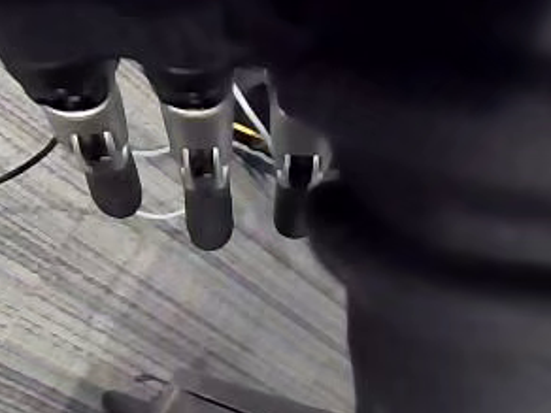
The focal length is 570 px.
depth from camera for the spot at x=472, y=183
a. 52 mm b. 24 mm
a
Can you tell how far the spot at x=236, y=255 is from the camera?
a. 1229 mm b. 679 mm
b
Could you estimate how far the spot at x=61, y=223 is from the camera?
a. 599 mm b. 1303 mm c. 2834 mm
a
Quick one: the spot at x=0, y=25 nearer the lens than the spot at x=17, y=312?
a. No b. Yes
b
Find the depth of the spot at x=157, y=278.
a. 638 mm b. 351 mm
a
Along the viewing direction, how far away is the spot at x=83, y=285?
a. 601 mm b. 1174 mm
a
